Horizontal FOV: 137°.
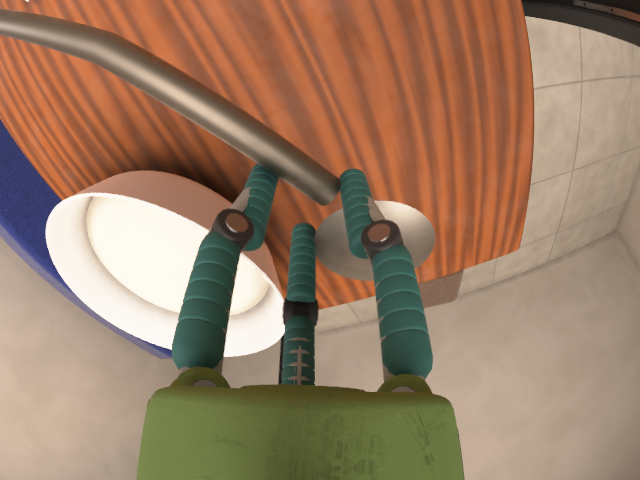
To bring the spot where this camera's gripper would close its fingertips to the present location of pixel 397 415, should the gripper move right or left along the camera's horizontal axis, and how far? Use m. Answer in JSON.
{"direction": "right", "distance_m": 0.019}

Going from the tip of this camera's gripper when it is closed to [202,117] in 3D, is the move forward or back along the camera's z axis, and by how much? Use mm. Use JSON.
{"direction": "back", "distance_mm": 37}

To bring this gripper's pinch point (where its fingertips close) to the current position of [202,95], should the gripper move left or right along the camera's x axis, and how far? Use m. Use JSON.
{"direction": "left", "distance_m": 0.040}

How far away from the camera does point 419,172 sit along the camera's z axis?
15.01 inches

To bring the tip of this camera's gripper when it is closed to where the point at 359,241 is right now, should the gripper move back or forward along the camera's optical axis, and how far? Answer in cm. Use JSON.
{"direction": "back", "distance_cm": 3.5}

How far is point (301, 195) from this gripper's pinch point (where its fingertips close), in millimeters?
289

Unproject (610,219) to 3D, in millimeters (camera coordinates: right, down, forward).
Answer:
(2655, -187, 1394)

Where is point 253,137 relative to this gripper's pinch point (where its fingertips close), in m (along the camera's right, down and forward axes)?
(-0.020, -0.027, -0.028)

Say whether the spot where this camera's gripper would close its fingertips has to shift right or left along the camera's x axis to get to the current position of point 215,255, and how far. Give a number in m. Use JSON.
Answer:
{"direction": "left", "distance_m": 0.024}

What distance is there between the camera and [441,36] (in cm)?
23.6

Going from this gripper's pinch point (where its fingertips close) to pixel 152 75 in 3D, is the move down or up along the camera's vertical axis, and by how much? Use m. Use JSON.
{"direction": "up", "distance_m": 0.050}

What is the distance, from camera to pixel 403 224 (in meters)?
0.127

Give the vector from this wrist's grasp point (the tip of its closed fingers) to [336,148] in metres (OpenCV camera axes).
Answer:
(0.029, -0.112, 0.226)

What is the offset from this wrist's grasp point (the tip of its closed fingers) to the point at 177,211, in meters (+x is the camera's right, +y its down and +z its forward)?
(-0.138, -0.014, 0.115)

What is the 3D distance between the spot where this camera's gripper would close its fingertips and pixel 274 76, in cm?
24.4

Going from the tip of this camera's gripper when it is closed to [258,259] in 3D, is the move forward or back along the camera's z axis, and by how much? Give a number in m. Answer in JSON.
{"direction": "forward", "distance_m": 0.186}

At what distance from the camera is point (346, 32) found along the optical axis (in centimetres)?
24.3

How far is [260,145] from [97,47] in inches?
3.49

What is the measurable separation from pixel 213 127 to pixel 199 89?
0.017 metres
